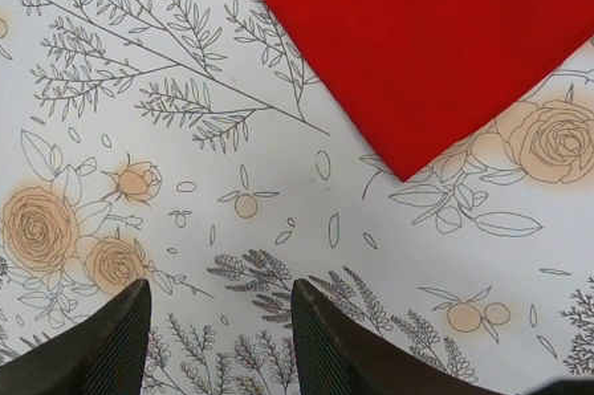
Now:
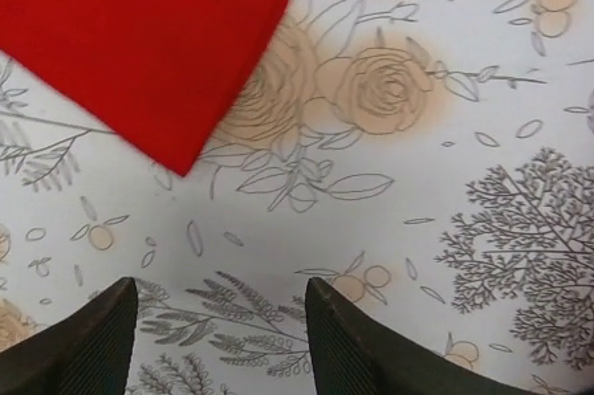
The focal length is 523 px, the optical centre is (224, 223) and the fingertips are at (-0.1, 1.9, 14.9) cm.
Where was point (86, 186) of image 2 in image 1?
[249, 156]
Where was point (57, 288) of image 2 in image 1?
[188, 241]
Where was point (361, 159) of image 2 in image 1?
[516, 199]
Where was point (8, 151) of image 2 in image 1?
[189, 106]
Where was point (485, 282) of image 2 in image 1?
out of view
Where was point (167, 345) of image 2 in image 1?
[272, 323]
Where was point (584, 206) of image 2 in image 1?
out of view
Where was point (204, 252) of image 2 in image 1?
[338, 246]
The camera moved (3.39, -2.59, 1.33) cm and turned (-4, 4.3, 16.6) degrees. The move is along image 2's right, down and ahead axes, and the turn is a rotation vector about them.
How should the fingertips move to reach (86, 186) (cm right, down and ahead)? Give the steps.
In image 1: (249, 156)
Lens distortion: small
Without the rotation = (249, 156) rotated by (4, -4.3, -16.6) degrees = (185, 120)
Disparity in x = 185 - 86 = 99 px
Pixels from centre = 185 - 224 = -39 px
Depth = (focal length * move right - pixels from centre * move ahead) / disparity = (523 * 3.39 - (-39) * 1.33) / 99 = (1772.97 - (-51.87)) / 99 = 1824.84 / 99 = 18.4 cm
Right of the camera = (x - centre x) * depth / focal length = (86 - 224) * 18.4 / 523 = -4.9 cm
Down from the camera = (y - centre y) * depth / focal length = (186 - 223) * 18.4 / 523 = -1.3 cm
Offset = (right, down, depth) - fingertips = (-4.9, -1.3, 18.4) - (-0.1, 1.9, 14.9) = (-4.8, -3.2, 3.5) cm
Between the fingers? no
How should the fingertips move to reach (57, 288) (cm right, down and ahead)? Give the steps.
In image 1: (188, 241)
Lens distortion: small
Without the rotation = (188, 241) rotated by (4, -4.3, -16.6) degrees = (150, 220)
Disparity in x = 150 - 57 = 93 px
Pixels from centre = 150 - 224 = -74 px
Depth = (focal length * move right - pixels from centre * move ahead) / disparity = (523 * 3.39 - (-74) * 1.33) / 93 = (1772.97 - (-98.42)) / 93 = 1871.39 / 93 = 20.1 cm
Right of the camera = (x - centre x) * depth / focal length = (57 - 224) * 20.1 / 523 = -6.4 cm
Down from the camera = (y - centre y) * depth / focal length = (288 - 223) * 20.1 / 523 = 2.5 cm
Offset = (right, down, depth) - fingertips = (-6.4, 2.5, 20.1) - (-0.1, 1.9, 14.9) = (-6.3, 0.6, 5.2) cm
Between the fingers? no
